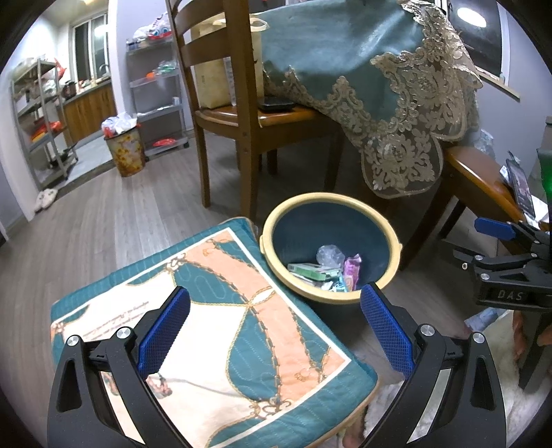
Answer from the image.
Query: what depth is the point at x=152, y=177 at
(in cm)
Result: 105.0 cm.
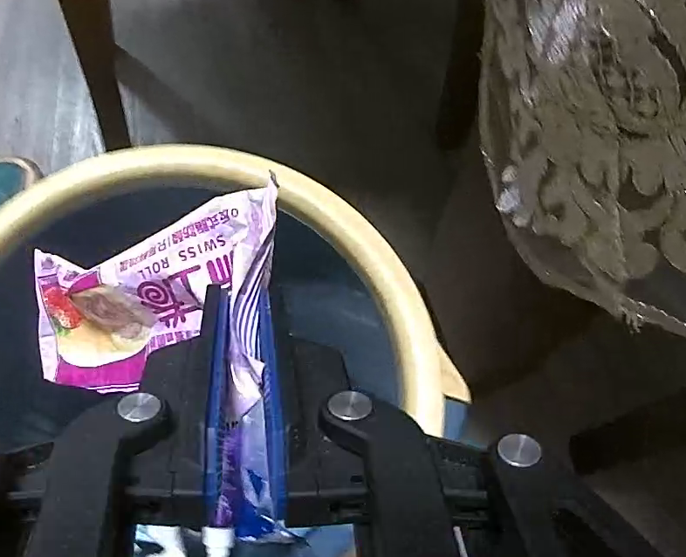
Query: what depth is the point at x=652, y=130 at
(in cm)
Result: 13.5 cm.
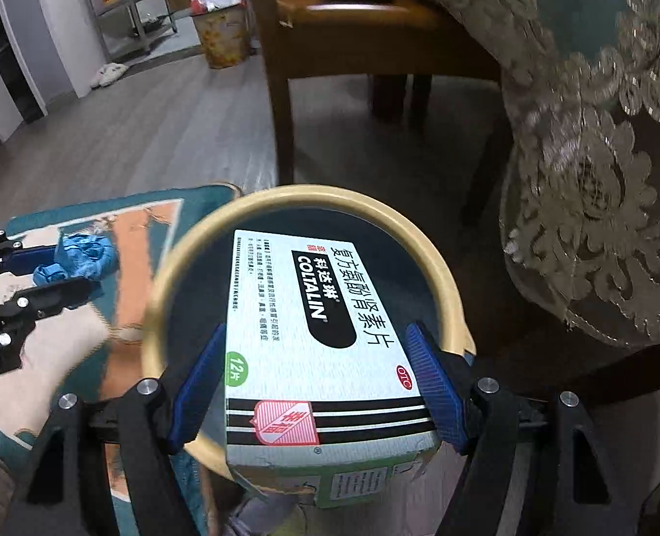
Query: what depth is the point at x=321, y=32 at
(in cm)
Result: 23.4 cm.
